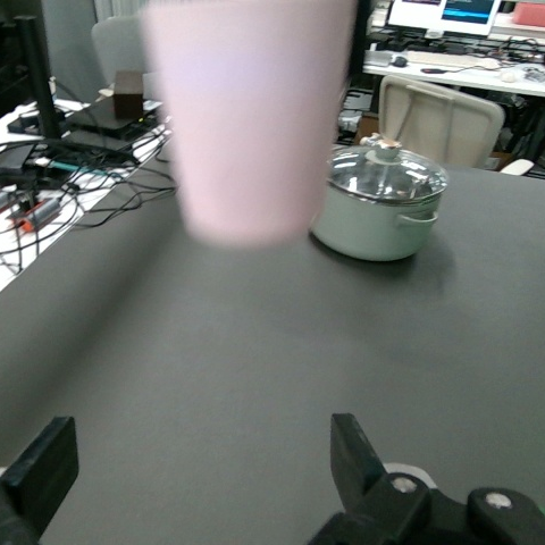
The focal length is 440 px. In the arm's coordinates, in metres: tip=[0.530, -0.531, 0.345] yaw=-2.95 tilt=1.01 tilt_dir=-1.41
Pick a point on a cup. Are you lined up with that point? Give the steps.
Cup: pixel (245, 125)
Spot straight below the gripper: below the picture
Error right in the picture ≈ 0.013 m
Error up in the picture ≈ 0.087 m
Picture right, in the arm's axes = (cos(yaw), sin(yaw)) = (cos(-2.95), sin(-2.95)) = (-0.982, -0.190)
Picture up, in the arm's axes = (-sin(yaw), cos(yaw)) = (0.190, -0.982)
Move = error right * picture right + error up * picture up = 0.013 * (-0.982, -0.190) + 0.087 * (0.190, -0.982) = (0.004, -0.088) m
New position = tip + move = (0.530, -0.531) + (0.004, -0.088) = (0.534, -0.619) m
Length of the move = sqrt(0.004^2 + (-0.088)^2) = 0.088 m
Lined up (within 0.02 m)? 0.088 >= 0.02, so no
